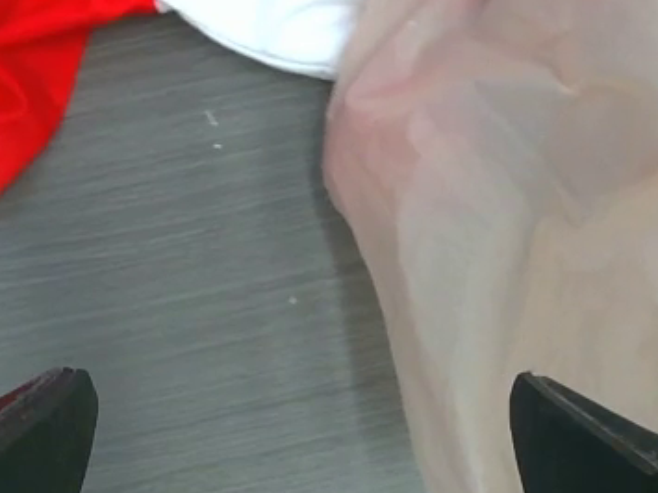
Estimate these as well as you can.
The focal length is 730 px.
[request] How far back from the lens is the surface at (631, 138)?
[reply] Around 24.5 cm
[request] I'd like the distance from the camera to the surface at (260, 377).
[reply] Around 41.1 cm
[request] Between the surface at (260, 377) and the surface at (631, 349), how far is it?
[reply] Around 24.7 cm
[request] Tell me the distance from the viewpoint to the surface at (230, 256).
[reply] Around 42.3 cm
[request] How much extra distance from the camera does the surface at (631, 349) have compared with the surface at (560, 432)?
[reply] Around 8.4 cm
[request] Now find how far the surface at (601, 343) is from the surface at (230, 256).
[reply] Around 25.2 cm
[request] Let me know the depth of the surface at (601, 343).
[reply] Around 21.3 cm
[request] If I drew a straight line from the surface at (631, 138) to the surface at (382, 175), how long would it be?
[reply] Around 10.0 cm
